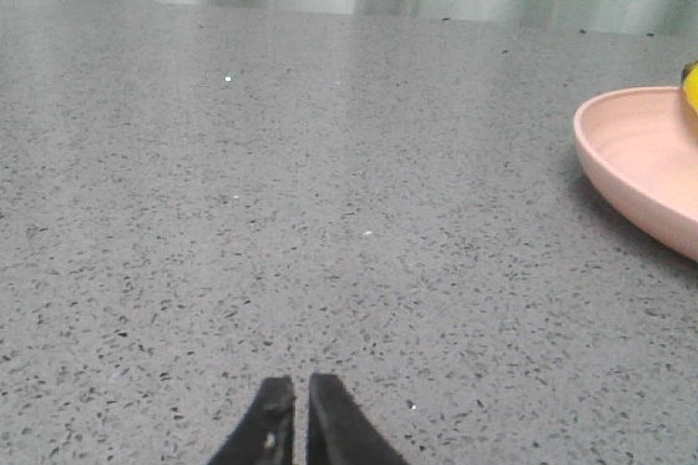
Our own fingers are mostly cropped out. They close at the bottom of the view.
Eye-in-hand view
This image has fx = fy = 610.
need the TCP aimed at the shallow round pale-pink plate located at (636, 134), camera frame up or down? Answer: Shift up, then it points at the shallow round pale-pink plate located at (636, 134).
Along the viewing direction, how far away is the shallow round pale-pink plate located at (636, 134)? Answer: That's 34.3 cm.
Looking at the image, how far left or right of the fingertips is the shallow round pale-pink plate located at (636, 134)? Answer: Roughly 19.0 cm to the right.
